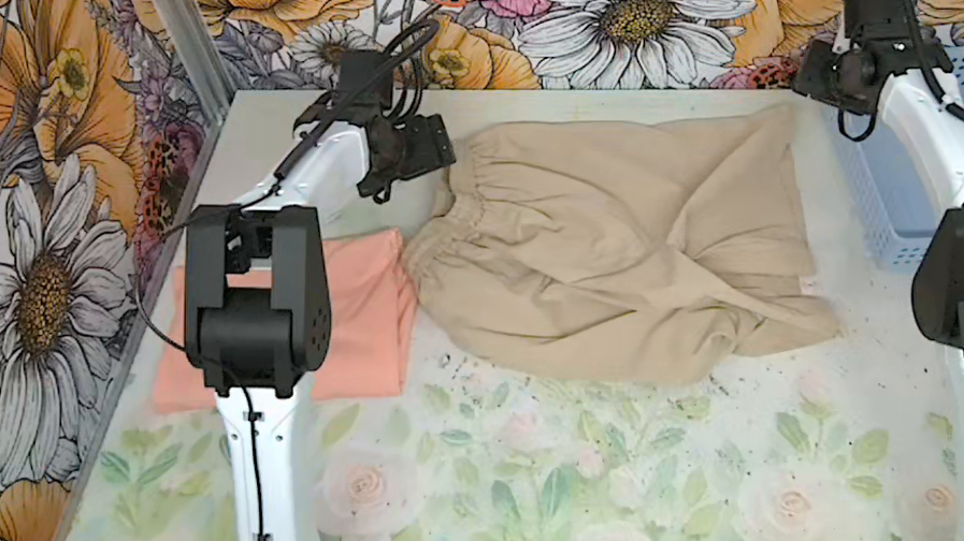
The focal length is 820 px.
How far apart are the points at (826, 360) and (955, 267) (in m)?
0.355
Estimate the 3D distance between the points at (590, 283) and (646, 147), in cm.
25.5
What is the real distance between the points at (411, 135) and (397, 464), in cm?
37.2
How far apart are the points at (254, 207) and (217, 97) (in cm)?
70.5
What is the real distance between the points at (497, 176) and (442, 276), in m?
0.172
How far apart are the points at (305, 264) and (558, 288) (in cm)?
44.0
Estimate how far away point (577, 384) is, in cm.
93.8
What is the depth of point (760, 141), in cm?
112.4
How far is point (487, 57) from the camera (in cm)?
123.1
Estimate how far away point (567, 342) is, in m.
0.956
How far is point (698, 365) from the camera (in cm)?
92.6
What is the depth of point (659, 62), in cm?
123.3
